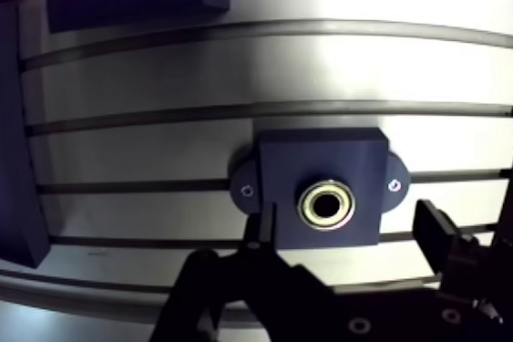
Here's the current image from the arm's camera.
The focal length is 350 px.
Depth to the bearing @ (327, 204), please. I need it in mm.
211 millimeters
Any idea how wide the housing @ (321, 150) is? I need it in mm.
77 millimeters
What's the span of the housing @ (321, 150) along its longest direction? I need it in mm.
118 millimeters
